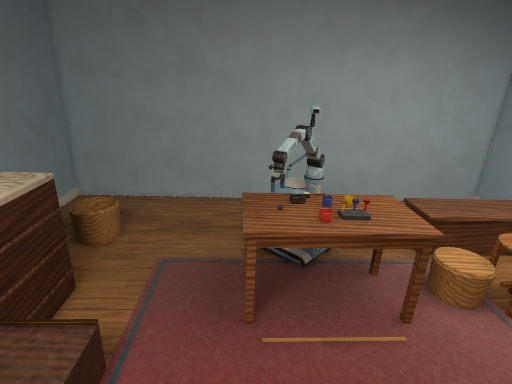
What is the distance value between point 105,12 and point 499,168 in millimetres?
5598

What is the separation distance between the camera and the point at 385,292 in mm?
2549

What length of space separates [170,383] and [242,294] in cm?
86.8

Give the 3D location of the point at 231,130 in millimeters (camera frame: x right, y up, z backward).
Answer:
(-341, 855, -4152)

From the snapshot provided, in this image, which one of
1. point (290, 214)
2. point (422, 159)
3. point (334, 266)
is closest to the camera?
point (290, 214)

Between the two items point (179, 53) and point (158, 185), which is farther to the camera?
point (158, 185)

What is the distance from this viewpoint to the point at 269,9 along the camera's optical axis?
3.662 m

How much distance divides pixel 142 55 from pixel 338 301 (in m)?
3.613

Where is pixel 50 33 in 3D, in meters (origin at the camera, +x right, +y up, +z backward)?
(-2.496, 1.925, -3.628)

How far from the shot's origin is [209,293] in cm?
244.5

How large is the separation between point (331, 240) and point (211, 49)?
3.003 metres

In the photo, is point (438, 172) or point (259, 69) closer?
point (259, 69)

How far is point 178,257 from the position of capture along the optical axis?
291.6 centimetres

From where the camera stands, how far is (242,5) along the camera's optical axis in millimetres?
3633

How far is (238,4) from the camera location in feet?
11.902

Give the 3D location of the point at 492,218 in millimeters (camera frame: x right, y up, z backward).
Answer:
(2398, -269, -3028)

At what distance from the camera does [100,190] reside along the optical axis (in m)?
4.362

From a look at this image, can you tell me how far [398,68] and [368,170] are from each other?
1.425 m

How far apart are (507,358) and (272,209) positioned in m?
1.830

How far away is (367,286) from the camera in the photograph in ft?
8.578

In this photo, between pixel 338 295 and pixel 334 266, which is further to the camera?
pixel 334 266

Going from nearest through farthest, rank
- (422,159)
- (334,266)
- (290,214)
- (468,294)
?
(290,214) < (468,294) < (334,266) < (422,159)

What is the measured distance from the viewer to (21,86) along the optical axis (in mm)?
3165
